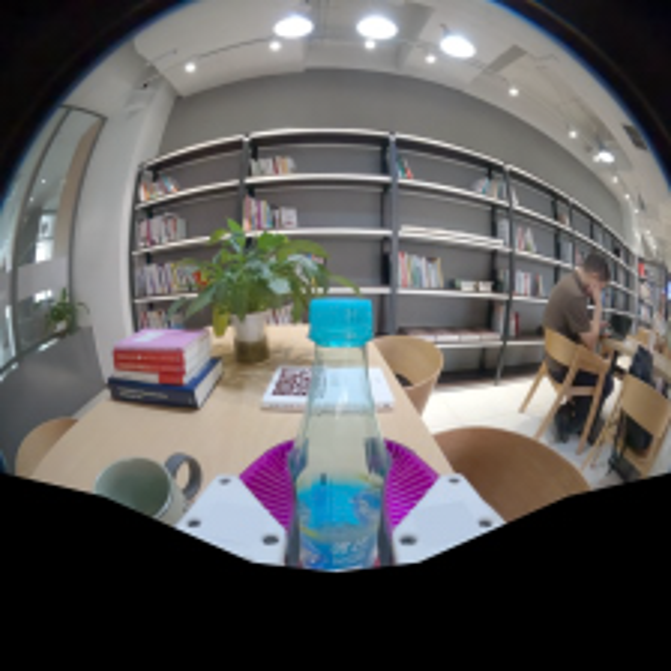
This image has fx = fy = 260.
**From this vantage point, how far off is point (169, 289)? A rough figure will do.**
1.84 metres

**What depth does the camera see point (384, 184) at? A rough figure will do.**
1.81 metres

**how far away is point (283, 411) from the camera in this shot
A rough figure will do.**
0.45 metres

**From where this photo was taken, how far away is point (256, 289)? A rough figure will do.**
0.55 metres

**Depth-wise, which is further back, point (124, 354) or point (366, 268)?**
point (366, 268)

